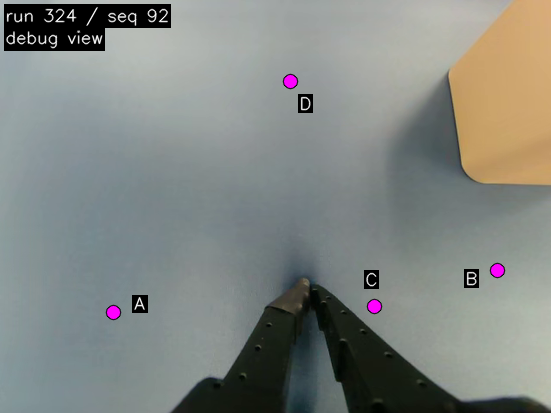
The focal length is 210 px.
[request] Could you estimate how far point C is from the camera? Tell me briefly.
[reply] It's 0.121 metres away.
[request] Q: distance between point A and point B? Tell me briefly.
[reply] Around 0.223 metres, point to point.
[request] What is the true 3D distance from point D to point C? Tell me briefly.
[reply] ~0.152 metres
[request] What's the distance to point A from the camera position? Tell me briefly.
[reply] Point A sits about 0.124 metres away.
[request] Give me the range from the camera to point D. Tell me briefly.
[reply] Estimated at 0.149 metres.
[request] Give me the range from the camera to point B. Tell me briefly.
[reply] 0.122 metres from the camera.
